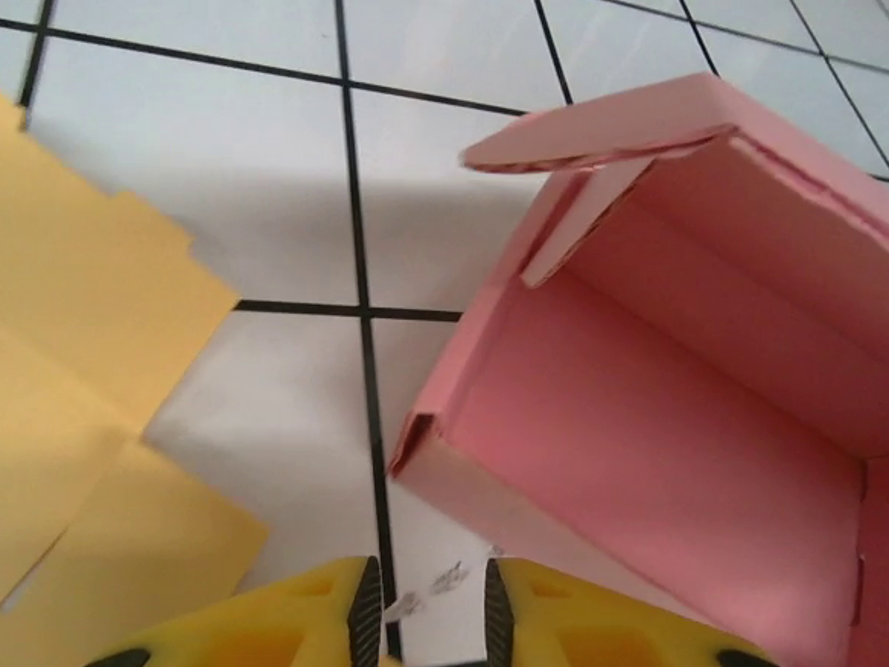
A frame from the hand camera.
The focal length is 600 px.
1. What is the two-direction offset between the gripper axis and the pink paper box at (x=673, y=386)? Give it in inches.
3.3 to the right, then 1.0 down
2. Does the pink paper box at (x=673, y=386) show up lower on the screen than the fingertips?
no
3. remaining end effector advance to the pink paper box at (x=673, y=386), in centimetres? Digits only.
11.2
